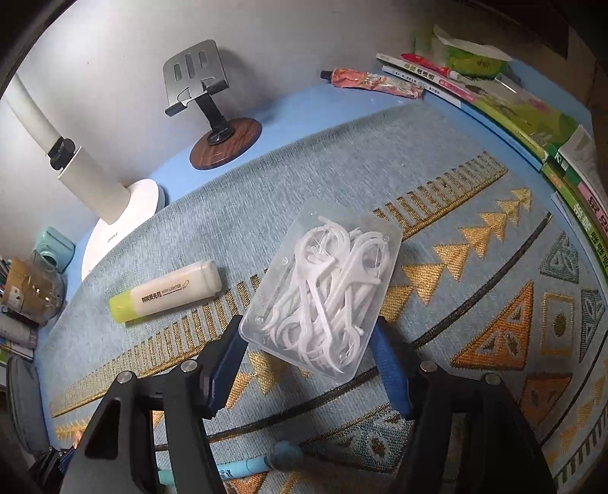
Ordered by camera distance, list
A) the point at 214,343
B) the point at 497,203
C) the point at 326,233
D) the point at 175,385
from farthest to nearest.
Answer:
the point at 497,203 > the point at 326,233 > the point at 214,343 > the point at 175,385

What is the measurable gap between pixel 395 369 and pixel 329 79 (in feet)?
1.124

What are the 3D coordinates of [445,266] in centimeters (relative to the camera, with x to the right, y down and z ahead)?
(8.5, 0.4, 12.8)

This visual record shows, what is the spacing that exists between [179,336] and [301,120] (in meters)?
0.244

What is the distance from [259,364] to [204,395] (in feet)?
0.211

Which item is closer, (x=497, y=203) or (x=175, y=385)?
(x=175, y=385)

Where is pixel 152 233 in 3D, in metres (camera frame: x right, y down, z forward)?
(-0.136, -0.023, 0.171)

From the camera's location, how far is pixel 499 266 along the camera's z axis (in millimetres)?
118

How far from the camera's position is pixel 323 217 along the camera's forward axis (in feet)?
0.395

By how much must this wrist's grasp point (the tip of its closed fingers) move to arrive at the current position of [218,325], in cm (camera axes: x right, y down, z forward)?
(-6.0, 0.7, 1.3)

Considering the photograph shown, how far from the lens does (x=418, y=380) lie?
0.224ft

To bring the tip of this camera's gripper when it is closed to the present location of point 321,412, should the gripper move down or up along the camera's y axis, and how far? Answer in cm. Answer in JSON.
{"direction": "down", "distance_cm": 4.6}

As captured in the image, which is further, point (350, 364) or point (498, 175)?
point (498, 175)

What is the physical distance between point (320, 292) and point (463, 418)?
0.364 ft

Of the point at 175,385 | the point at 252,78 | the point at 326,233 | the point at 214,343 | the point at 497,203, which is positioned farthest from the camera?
the point at 252,78

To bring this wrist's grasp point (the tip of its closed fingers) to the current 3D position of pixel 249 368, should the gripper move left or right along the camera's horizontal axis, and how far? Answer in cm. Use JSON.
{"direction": "left", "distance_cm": 3.7}

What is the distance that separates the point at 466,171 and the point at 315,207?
0.462 ft

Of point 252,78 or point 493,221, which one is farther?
point 252,78

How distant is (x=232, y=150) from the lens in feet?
0.718

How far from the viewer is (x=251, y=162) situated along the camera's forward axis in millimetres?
184

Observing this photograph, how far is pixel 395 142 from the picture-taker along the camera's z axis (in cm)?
18.1

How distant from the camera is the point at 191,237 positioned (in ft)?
0.543

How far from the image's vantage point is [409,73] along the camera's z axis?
0.228 meters

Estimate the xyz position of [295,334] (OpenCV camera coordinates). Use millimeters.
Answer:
(-6, 33, 101)

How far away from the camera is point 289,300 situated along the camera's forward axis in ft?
0.348

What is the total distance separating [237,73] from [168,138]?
123 millimetres

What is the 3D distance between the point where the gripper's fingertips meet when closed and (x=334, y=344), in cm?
3.2
